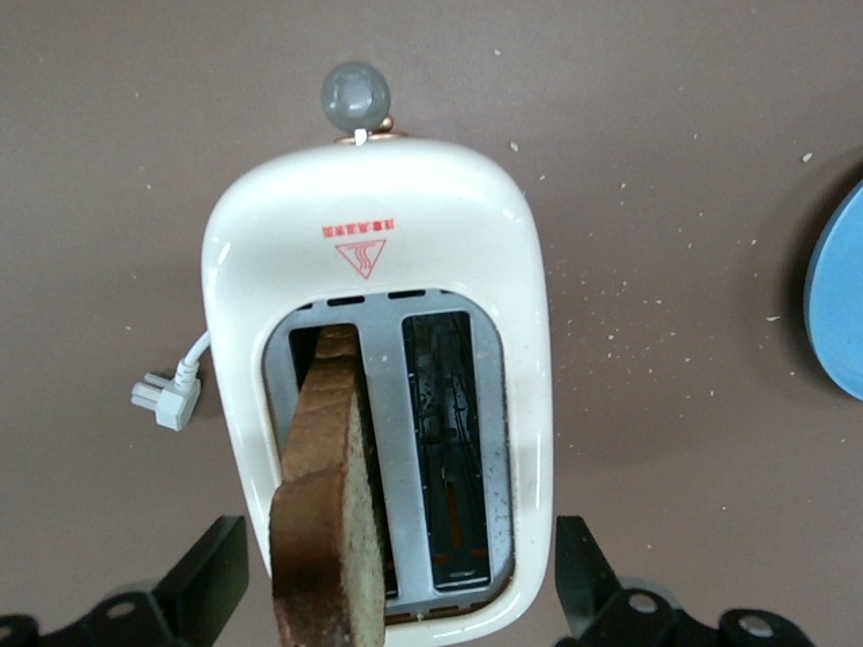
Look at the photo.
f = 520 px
(1) Give the distance from the end effector fingertips to the bread slice.
Solution: ~1.2 inches.
(2) Determine whether the blue plate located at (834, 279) is within 30 inches of the end-effector fingertips.
Solution: Yes.
